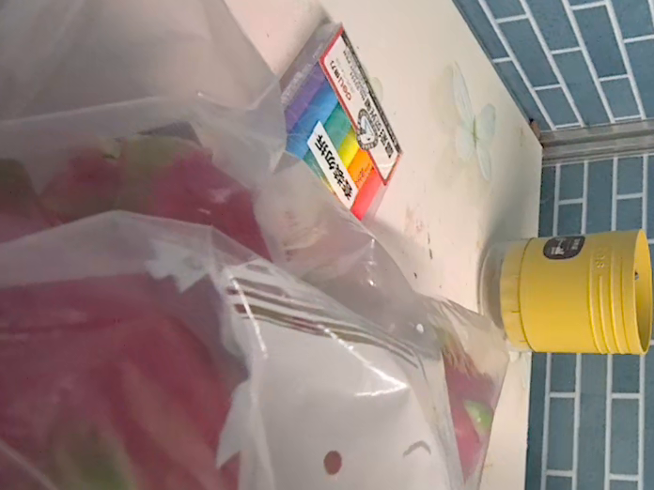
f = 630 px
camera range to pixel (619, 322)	51 cm
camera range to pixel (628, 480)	65 cm
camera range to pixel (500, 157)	67 cm
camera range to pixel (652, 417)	65 cm
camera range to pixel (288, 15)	40 cm
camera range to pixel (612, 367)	70 cm
